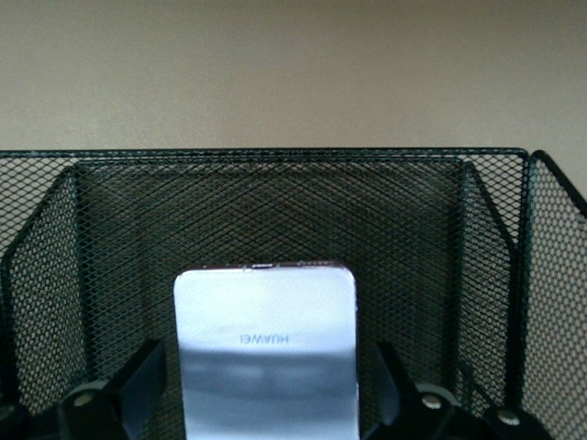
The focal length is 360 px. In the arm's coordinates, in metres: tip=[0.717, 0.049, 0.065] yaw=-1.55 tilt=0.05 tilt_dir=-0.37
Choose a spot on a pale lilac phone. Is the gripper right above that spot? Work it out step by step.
Pale lilac phone: pixel (265, 363)
Spot straight below the gripper: (272, 350)
Error right in the image ≈ -0.002 m
Error up in the image ≈ 0.005 m, ignoring height (the point only appears below the landing spot because of the viewpoint)
Image right, in the arm's axes = (cos(yaw), sin(yaw)) = (cos(-1.55), sin(-1.55)) = (0.021, -1.000)
Image up, in the arm's axes = (-sin(yaw), cos(yaw)) = (1.000, 0.021)
Move = error right × image right + error up × image up = -0.002 × (0.021, -1.000) + 0.005 × (1.000, 0.021) = (0.005, 0.002) m
New position = tip + move = (0.717, 0.049) + (0.005, 0.002) = (0.722, 0.051) m
Distance to move = √(0.005² + 0.002²) = 0.005 m
Lined up (within 0.02 m)? 0.005 < 0.02, so yes
